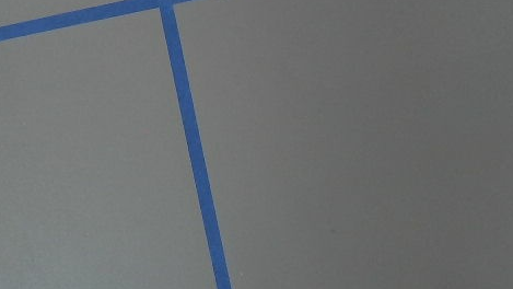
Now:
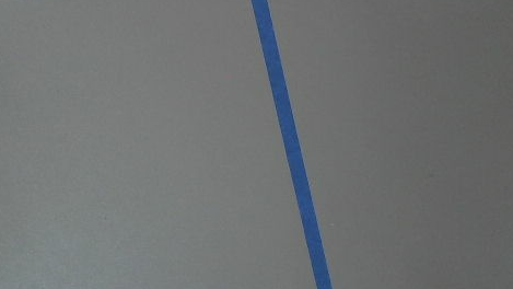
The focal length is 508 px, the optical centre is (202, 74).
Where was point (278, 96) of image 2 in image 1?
[194, 153]
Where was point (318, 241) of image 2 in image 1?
out of view
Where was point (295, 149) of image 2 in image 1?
[209, 202]
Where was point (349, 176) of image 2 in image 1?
[258, 230]
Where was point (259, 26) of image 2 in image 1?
[178, 88]
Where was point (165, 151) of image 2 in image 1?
[89, 200]
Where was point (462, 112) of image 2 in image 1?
[363, 173]
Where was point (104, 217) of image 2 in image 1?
[31, 260]
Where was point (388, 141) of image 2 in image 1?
[295, 198]
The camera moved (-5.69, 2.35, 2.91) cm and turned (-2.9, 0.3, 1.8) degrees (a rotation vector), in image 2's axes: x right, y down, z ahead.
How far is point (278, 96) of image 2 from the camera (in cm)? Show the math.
In image 1: (194, 153)
Lens distortion: small
With the camera's turn undone = (194, 153) rotated by (2.9, -0.3, -1.8) degrees = (193, 127)
Shift in x = 193 - 278 = -85 px
Pixels from centre = 193 - 202 = -9 px
Depth = (focal length * move right - pixels from centre * move ahead) / shift = (508 * (-5.69) - (-9) * 2.91) / (-85) = (-2890.52 - (-26.19)) / (-85) = -2864.33 / (-85) = 33.7 cm
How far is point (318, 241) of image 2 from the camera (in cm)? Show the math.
In image 1: out of view, so can't triangulate
Depth by eye ≈ 34.6 cm
